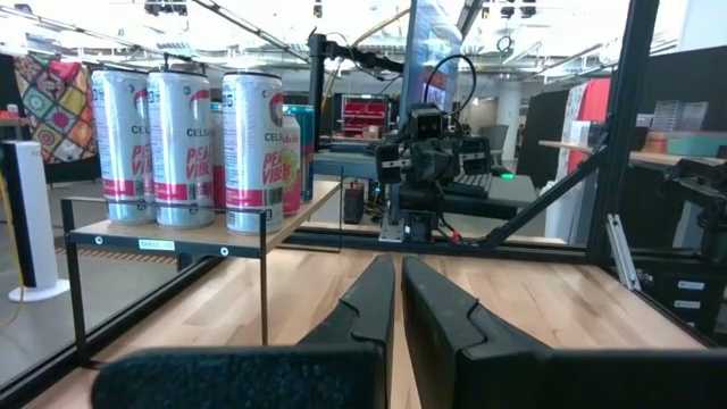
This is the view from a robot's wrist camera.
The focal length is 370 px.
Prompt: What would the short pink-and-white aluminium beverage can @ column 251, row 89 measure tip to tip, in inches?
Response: approx. 5.9 inches

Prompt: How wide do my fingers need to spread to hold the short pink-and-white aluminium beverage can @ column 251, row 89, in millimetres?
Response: approx. 53 millimetres

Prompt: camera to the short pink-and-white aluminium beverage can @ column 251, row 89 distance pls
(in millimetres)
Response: approx. 334 millimetres

